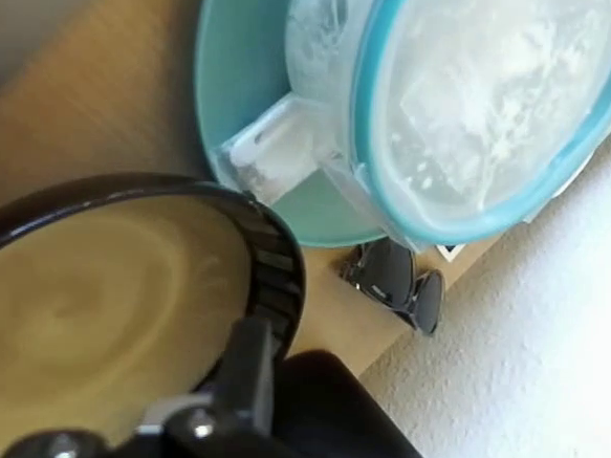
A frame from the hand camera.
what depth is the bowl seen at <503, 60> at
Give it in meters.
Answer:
~0.303 meters
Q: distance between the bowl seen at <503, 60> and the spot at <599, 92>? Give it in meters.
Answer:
~0.072 meters
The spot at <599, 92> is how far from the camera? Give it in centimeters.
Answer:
~34.8 centimeters
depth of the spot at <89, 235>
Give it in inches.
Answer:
~12.7 inches
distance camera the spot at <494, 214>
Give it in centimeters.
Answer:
~34.0 centimeters
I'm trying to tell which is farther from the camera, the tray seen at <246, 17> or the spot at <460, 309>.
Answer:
the spot at <460, 309>
